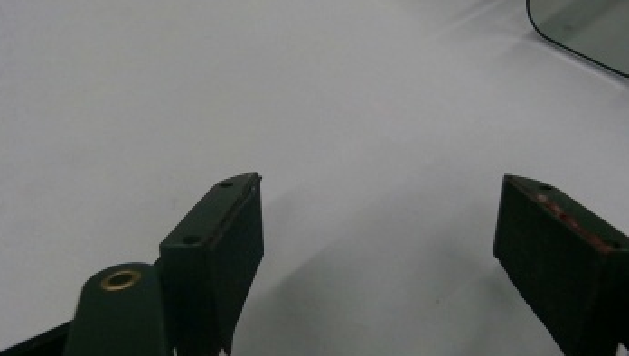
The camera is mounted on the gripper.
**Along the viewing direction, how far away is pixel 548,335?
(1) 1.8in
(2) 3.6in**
2

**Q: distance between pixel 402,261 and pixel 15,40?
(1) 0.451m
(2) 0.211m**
2

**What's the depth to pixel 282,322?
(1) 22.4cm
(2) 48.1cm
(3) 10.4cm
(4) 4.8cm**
3

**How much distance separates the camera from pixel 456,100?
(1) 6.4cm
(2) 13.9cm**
2

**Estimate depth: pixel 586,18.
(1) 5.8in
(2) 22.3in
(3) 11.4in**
1

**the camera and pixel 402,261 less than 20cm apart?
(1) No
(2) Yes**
2

